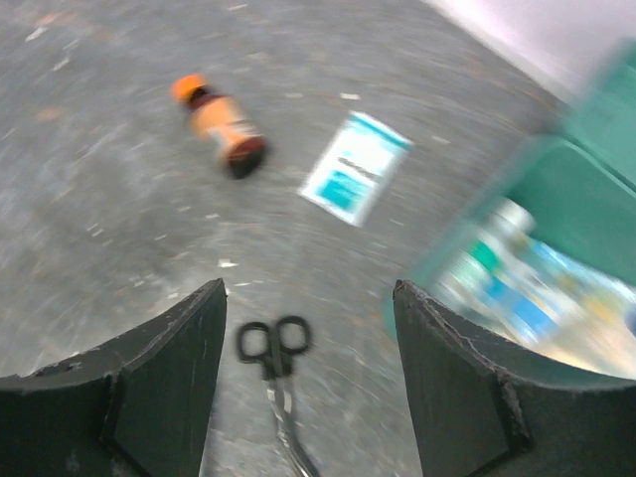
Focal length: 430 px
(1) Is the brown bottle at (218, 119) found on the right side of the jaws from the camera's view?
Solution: Nope.
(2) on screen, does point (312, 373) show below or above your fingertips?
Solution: Below.
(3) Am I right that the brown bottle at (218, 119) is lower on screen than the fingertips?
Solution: Nope.
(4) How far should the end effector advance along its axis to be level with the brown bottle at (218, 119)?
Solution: 22.6 centimetres.
